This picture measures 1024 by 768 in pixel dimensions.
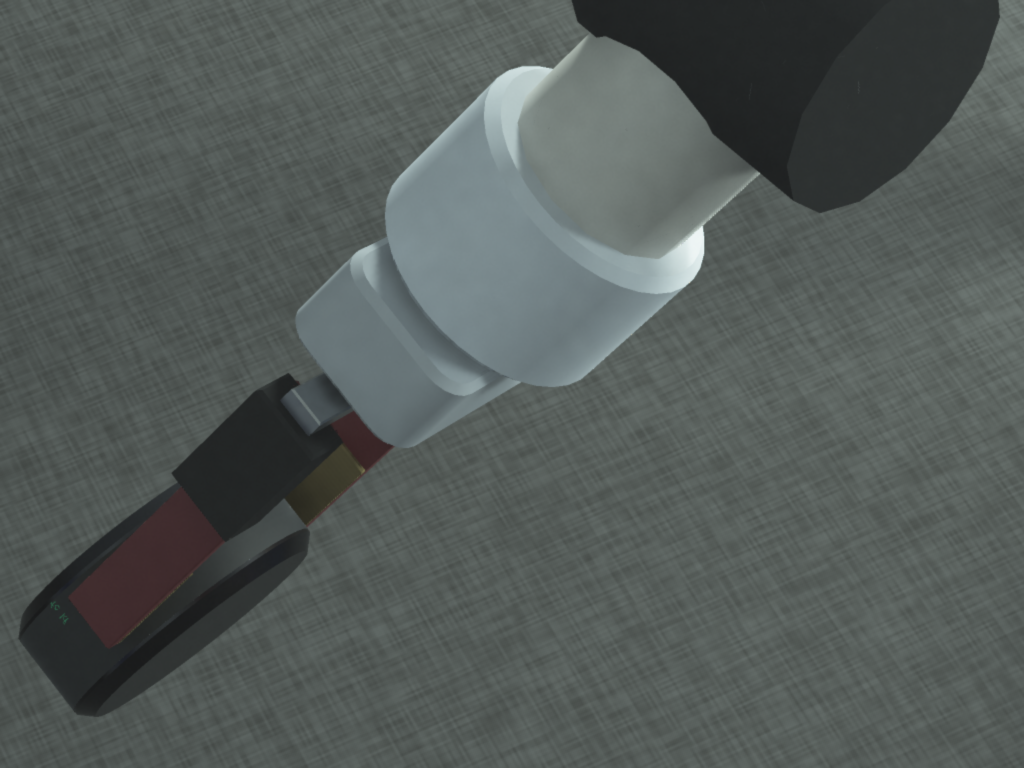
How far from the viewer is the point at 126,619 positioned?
36.02 inches

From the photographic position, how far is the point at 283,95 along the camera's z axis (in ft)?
4.568

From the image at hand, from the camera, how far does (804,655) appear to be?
122.8cm

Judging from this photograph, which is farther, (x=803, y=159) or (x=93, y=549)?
(x=93, y=549)

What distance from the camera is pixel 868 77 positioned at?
2.569ft

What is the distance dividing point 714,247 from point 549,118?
0.515 m

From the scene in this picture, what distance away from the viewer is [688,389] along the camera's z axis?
130.0 cm

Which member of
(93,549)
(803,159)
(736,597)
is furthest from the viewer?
(736,597)

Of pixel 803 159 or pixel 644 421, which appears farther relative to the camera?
pixel 644 421

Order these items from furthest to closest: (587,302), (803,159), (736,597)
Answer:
1. (736,597)
2. (587,302)
3. (803,159)

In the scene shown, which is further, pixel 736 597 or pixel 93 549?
pixel 736 597

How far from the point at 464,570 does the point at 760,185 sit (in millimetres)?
220

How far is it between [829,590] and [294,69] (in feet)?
1.093

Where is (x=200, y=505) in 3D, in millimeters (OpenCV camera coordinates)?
(-81, 32, 875)

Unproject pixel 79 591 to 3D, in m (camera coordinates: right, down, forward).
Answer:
(-0.119, 0.057, 0.920)

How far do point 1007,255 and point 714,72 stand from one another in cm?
56.9

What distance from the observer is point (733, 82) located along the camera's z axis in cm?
78.5

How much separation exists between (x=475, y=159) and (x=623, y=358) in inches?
18.81

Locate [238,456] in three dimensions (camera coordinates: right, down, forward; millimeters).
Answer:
(-70, 19, 863)

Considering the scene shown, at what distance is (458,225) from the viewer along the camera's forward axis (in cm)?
84.0

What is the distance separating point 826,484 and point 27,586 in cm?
30.3

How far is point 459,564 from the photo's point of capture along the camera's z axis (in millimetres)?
1253

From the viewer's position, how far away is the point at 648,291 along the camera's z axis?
841 mm
